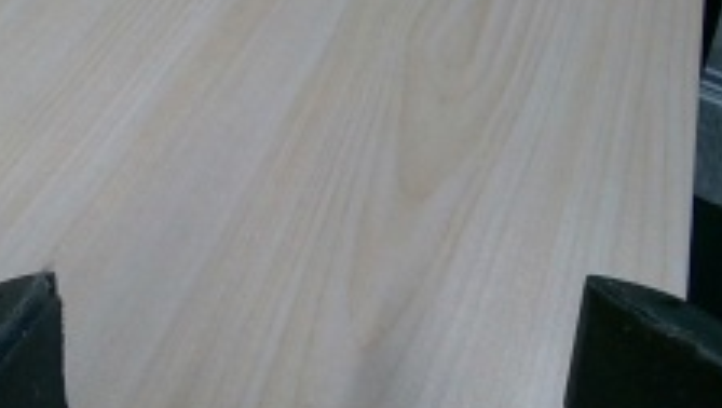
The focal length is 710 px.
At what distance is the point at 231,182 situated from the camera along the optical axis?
165mm

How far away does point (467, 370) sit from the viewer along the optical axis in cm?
15.2

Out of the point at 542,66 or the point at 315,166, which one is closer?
the point at 315,166

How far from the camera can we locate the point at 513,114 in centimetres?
20.3

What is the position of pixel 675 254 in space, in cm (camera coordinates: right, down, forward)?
(7.7, 1.3, 18.7)

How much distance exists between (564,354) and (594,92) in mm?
89

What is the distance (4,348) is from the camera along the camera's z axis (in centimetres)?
7.1

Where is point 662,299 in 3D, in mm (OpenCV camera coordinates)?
(37, 12, 93)

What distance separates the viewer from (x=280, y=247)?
0.158 meters

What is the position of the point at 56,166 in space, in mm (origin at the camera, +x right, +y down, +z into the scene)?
(-70, -9, 155)

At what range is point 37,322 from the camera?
0.260ft

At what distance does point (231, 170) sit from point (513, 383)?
0.261ft

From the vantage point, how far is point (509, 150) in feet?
0.637

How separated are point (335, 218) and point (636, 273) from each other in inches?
2.93

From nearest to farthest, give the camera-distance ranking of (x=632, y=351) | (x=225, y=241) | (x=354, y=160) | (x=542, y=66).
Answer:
1. (x=632, y=351)
2. (x=225, y=241)
3. (x=354, y=160)
4. (x=542, y=66)

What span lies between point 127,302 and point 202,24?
8.9 cm

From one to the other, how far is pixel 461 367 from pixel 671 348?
0.072 meters

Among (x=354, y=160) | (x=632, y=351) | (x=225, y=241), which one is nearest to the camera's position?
(x=632, y=351)

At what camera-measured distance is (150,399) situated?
0.424 feet

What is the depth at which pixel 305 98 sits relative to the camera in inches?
7.38

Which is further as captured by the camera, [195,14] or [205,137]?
[195,14]

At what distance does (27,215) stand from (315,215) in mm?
65

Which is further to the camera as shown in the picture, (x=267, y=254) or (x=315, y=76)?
(x=315, y=76)
